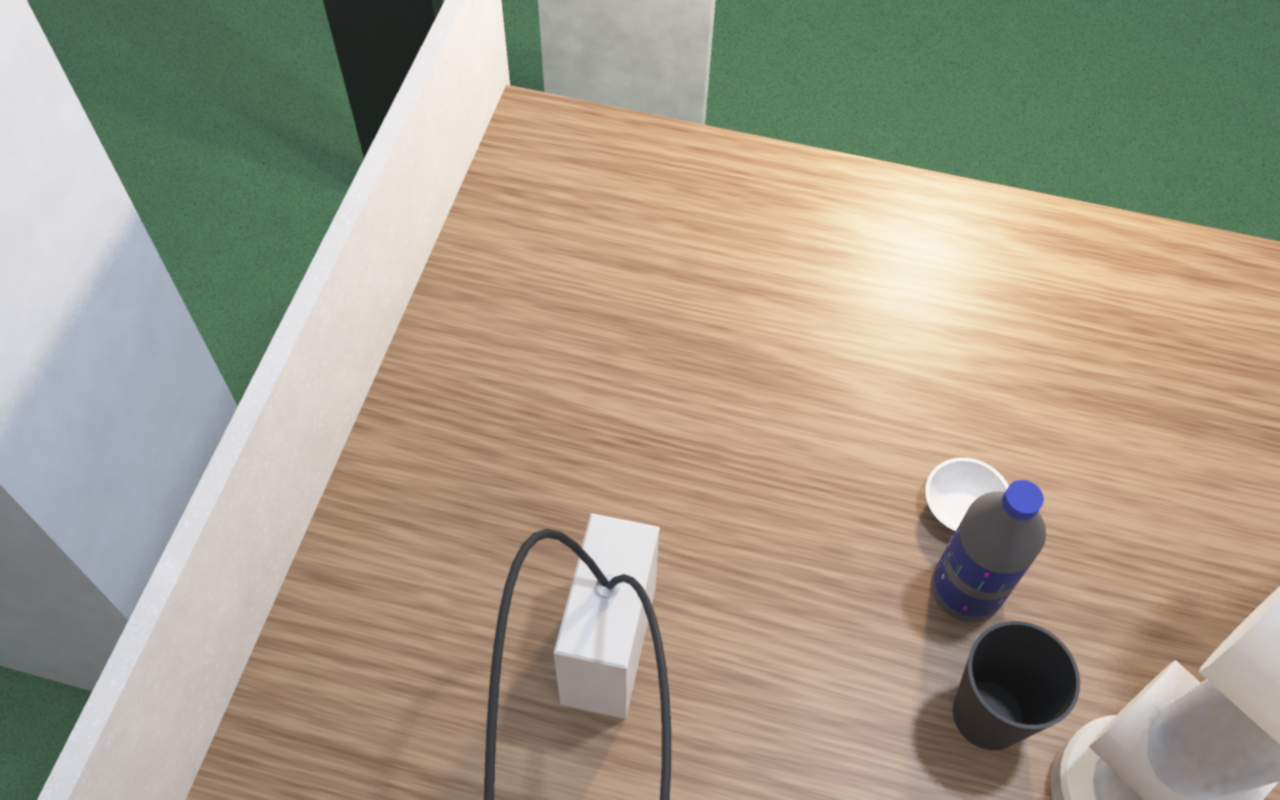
1. The bottle at (990, 552) and the spot at pixel (899, 145): which one is nearer to the camera?
I'd say the bottle at (990, 552).
2. The spot at pixel (267, 141) is further than the bowl at (960, 488) by how much?
Around 131.9 cm deeper.
3. Looking at this photo, what's the depth of the cup at (1014, 685)?
About 106.6 cm from the camera.
4. Which is farther from the spot the photo was taken from, the spot at pixel (636, 630) or the spot at pixel (198, 349)?
The spot at pixel (198, 349) is more distant.
5. Where along the depth axis is the spot at pixel (971, 479), counting from the camera?
Its depth is about 118.3 cm.
6. What's the depth to the spot at pixel (1052, 543)?
115.7 cm from the camera.
7. The spot at pixel (1020, 643) is less than 44 cm from camera, true?
no
